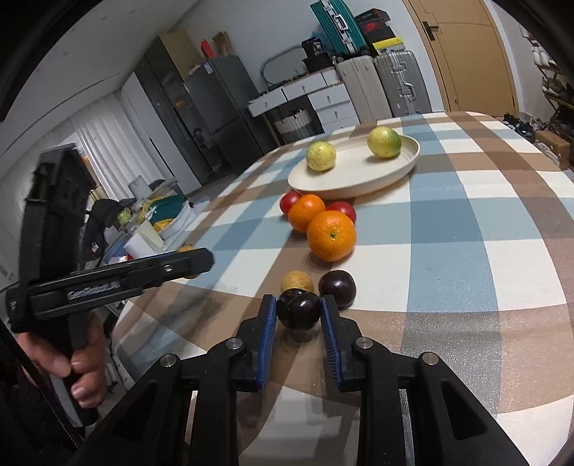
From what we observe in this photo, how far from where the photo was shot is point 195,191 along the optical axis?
3.15 m

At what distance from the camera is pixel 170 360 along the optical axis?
0.199 feet

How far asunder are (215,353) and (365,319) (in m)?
0.10

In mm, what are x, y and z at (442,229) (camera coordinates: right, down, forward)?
(125, -16, 160)

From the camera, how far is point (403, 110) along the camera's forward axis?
1359mm

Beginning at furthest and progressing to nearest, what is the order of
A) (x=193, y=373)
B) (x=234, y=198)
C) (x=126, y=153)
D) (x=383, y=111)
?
(x=126, y=153) > (x=383, y=111) > (x=234, y=198) > (x=193, y=373)

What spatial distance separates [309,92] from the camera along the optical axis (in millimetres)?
1567

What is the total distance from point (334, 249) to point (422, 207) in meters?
0.11

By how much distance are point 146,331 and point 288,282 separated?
0.22 metres

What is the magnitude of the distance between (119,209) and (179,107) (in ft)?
5.13

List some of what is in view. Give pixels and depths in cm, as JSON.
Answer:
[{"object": "dark purple fruit", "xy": [299, 309], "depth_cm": 11.7}, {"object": "small tan fruit", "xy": [297, 281], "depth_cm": 15.7}]

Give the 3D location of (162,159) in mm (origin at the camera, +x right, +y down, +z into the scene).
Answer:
(-2147, -1424, 2813)

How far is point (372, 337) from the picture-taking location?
124 mm

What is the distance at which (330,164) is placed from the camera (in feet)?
1.07

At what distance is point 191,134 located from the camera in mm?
2384

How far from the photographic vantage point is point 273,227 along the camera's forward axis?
0.28 meters

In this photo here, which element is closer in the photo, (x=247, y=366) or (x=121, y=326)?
(x=247, y=366)

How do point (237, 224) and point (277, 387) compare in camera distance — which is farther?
point (237, 224)
